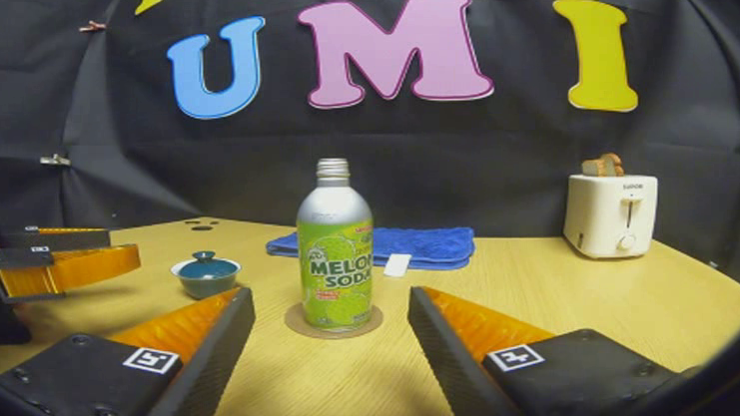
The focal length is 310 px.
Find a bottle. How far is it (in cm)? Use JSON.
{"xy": [334, 217], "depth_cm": 23.4}
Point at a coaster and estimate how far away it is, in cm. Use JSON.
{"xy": [294, 317], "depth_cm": 28.4}
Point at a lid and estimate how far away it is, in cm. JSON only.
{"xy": [210, 267], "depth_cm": 31.5}
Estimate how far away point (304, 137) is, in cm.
61.4
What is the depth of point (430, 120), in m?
0.526
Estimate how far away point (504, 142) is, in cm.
49.3
